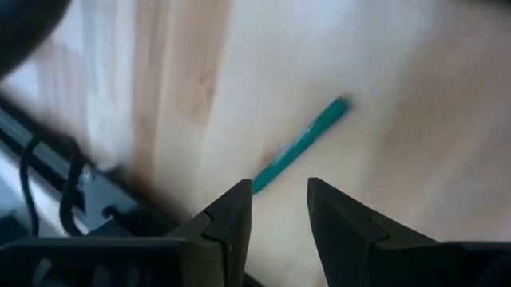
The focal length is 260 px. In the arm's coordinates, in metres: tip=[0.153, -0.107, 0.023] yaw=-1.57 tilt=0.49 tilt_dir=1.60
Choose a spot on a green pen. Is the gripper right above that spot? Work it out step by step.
Green pen: at (299, 145)
Where the gripper would land: (309, 159)
Gap right in the picture ≈ -0.005 m
Gap up in the picture ≈ 0.008 m
Picture right, in the arm's axes = (cos(yaw), sin(yaw)) = (cos(-1.57), sin(-1.57)) = (0.001, -1.000)
Picture up, in the arm's axes = (-sin(yaw), cos(yaw)) = (1.000, 0.001)
Move = gap right × picture right + gap up × picture up = -0.005 × (0.001, -1.000) + 0.008 × (1.000, 0.001) = (0.008, 0.005) m
Target = tip + move = (0.153, -0.107) + (0.008, 0.005) = (0.161, -0.102) m
Distance to move = √(0.008² + 0.005²) = 0.009 m
Lined up (within 0.02 m)? 0.009 < 0.02, so yes
